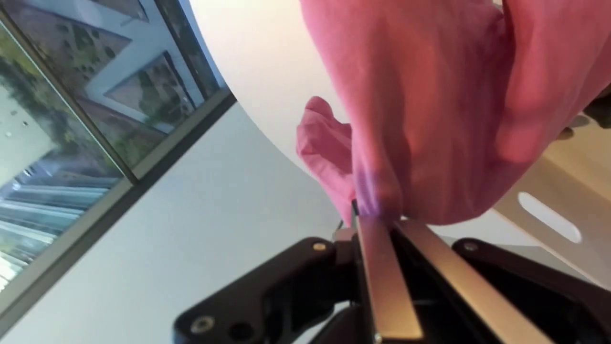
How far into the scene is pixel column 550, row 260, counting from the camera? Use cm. 67.3
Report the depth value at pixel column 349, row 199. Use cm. 15.9
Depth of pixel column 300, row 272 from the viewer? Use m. 0.104
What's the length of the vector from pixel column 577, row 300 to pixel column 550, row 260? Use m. 0.711
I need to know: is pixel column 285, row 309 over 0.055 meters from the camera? yes
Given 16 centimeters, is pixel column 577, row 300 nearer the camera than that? yes
